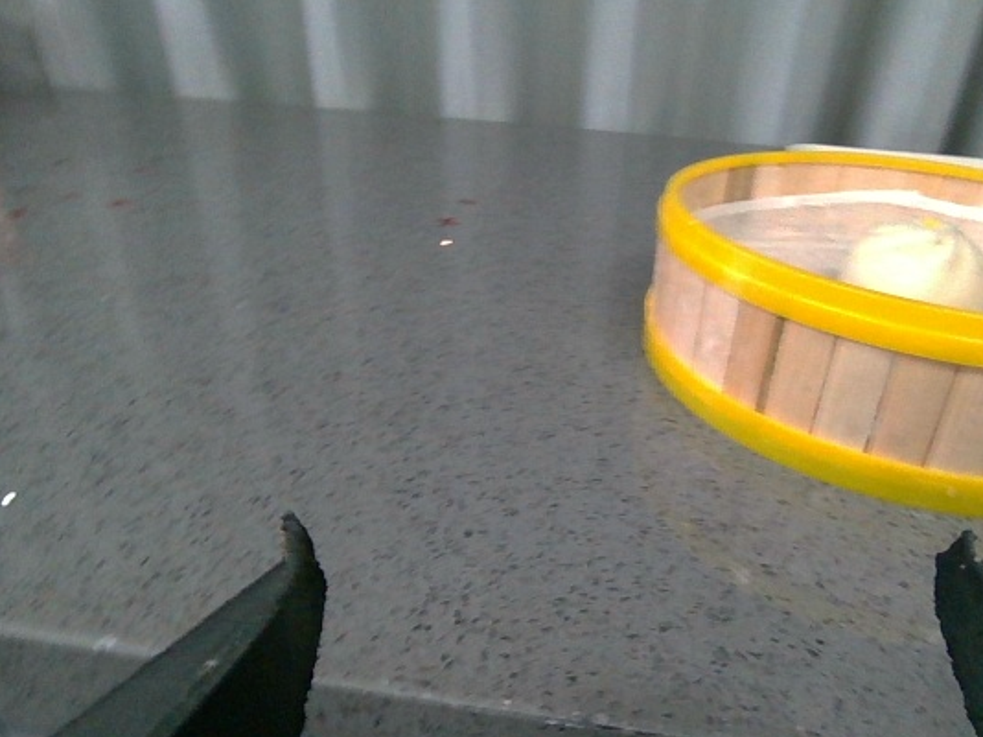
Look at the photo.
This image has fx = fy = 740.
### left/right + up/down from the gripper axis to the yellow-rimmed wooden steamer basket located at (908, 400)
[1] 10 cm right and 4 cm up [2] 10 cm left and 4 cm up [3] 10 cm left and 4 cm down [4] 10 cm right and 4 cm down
4

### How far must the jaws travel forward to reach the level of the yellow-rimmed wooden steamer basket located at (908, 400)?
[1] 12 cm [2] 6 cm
1

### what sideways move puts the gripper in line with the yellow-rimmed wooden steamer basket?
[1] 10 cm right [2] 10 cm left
1

